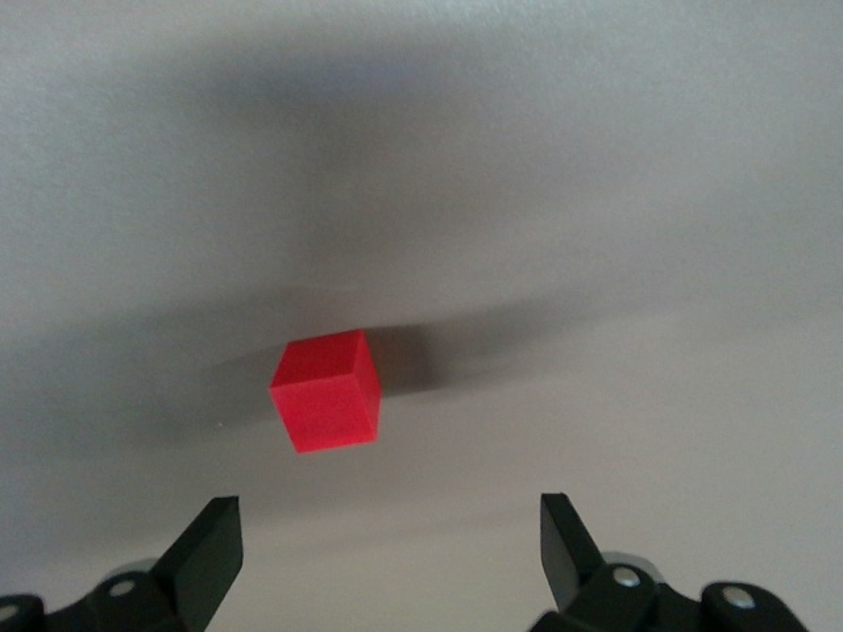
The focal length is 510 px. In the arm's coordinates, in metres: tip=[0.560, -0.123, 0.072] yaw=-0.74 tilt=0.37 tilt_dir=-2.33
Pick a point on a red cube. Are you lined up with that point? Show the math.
Red cube: at (327, 393)
Spot straight below the gripper: (400, 371)
Gap right in the picture ~ -0.026 m
Gap up in the picture ~ 0.013 m (measured parallel to the ground, though from here the point appears below the landing spot)
Picture right, in the arm's axes = (cos(yaw), sin(yaw)) = (cos(-0.74), sin(-0.74)) = (0.738, -0.674)
Picture up, in the arm's axes = (-sin(yaw), cos(yaw)) = (0.674, 0.738)
Move = gap right * picture right + gap up * picture up = -0.026 * (0.738, -0.674) + 0.013 * (0.674, 0.738) = (-0.010, 0.027) m
New position = tip + move = (0.560, -0.123) + (-0.010, 0.027) = (0.550, -0.096) m
Distance to move = sqrt((-0.010)**2 + 0.027**2) = 0.029 m
Lined up (within 0.02 m)? 0.029 >= 0.02, so no
